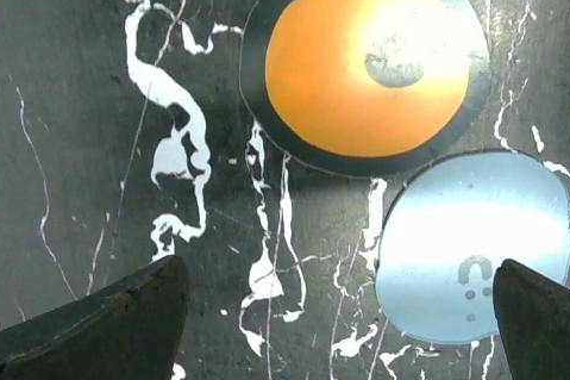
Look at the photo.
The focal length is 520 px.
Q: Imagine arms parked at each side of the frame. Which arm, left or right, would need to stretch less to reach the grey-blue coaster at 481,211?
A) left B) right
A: B)
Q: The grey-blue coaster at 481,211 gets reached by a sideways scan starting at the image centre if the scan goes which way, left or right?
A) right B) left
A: A)
